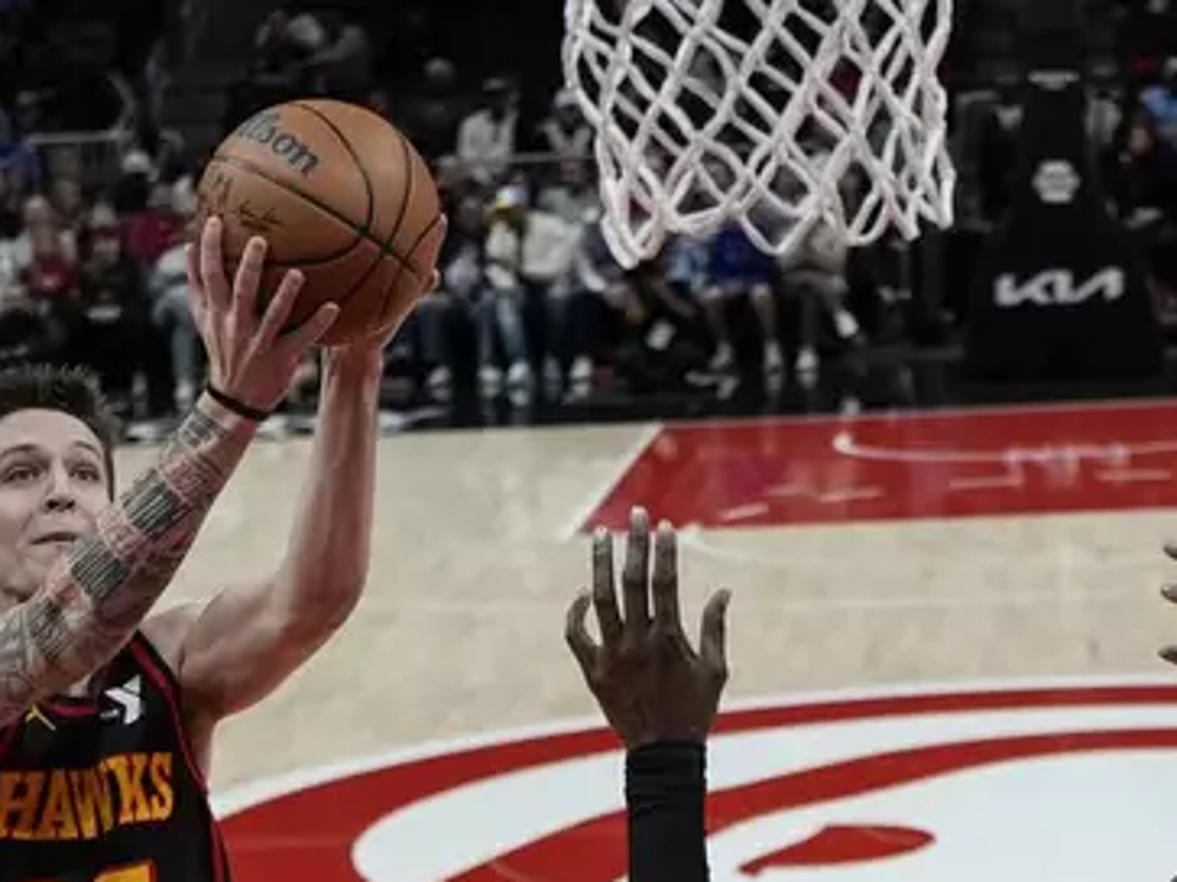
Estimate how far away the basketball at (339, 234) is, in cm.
355.9
